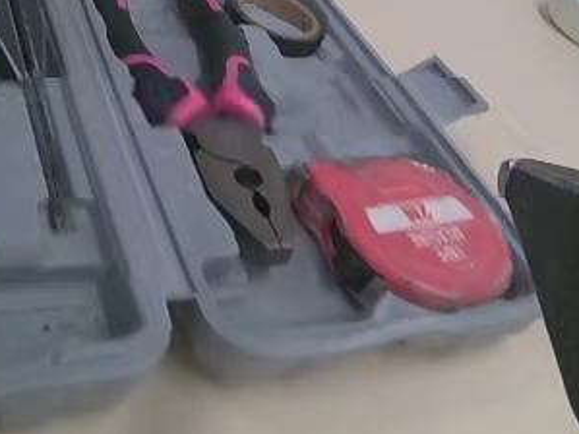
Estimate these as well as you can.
Query: What's the grasp width for the red tape measure? A rough figure will do. Reply in plain English.
Result: 59 mm wide.
Query: Distance of the red tape measure from the lens? A rough figure will do. Reply in plain English.
Result: Roughly 223 mm from the viewpoint.
